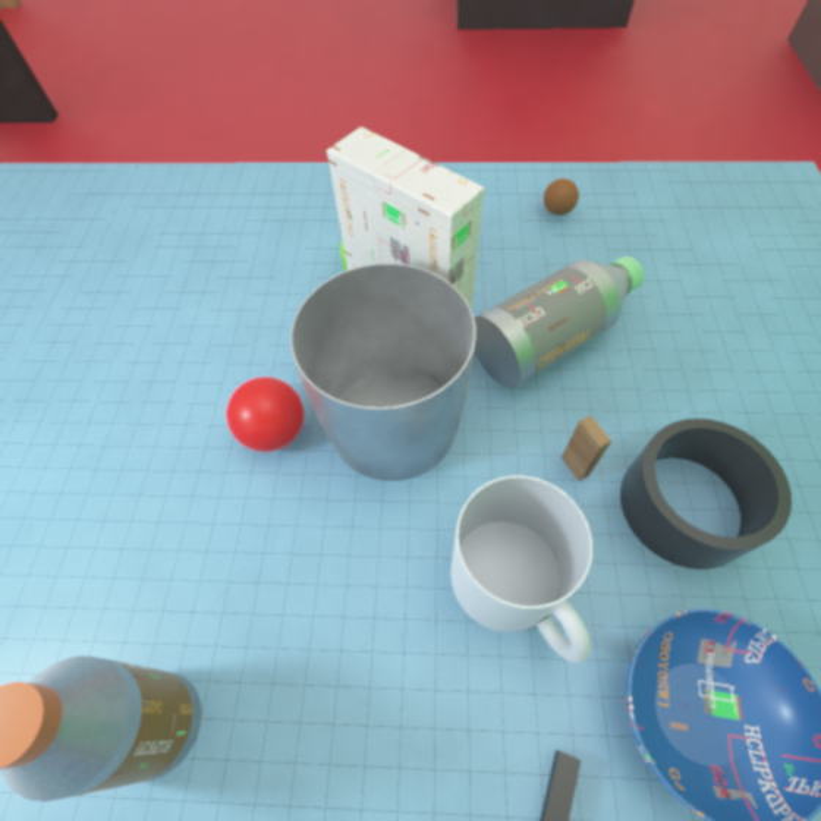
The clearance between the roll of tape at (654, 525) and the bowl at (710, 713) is 1.3 inches.
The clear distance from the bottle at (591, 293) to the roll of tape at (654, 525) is 3.7 inches.
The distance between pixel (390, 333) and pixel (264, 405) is 4.4 inches.
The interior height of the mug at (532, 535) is 3.0 inches.
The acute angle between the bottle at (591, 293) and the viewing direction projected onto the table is 59 degrees.
